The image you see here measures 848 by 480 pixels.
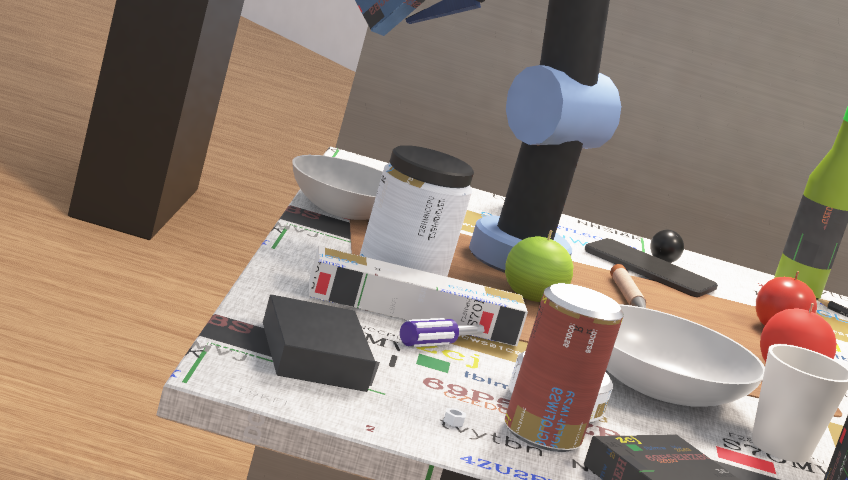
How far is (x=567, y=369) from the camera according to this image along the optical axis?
4.483ft

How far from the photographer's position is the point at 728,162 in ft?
7.642

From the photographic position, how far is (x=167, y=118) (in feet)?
11.424

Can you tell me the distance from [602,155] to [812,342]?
2.254 feet

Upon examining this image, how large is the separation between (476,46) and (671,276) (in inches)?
20.15

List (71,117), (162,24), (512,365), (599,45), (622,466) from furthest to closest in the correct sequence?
(71,117) → (162,24) → (599,45) → (512,365) → (622,466)

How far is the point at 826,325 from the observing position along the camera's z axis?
67.83 inches

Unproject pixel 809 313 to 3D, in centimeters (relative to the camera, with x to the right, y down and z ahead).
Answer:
(38.3, 7.3, 173.0)

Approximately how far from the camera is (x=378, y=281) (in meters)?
1.579

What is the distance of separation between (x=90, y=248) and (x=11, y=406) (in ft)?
2.653

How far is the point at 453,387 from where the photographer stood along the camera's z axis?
1467 millimetres

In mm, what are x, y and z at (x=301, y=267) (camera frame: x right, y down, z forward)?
(-117, 26, 1661)

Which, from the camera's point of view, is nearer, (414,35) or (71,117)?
(414,35)

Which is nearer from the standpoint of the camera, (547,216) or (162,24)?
(547,216)

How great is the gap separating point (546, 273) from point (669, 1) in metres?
0.688

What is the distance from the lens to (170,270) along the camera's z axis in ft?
11.212

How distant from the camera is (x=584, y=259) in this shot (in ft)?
6.452
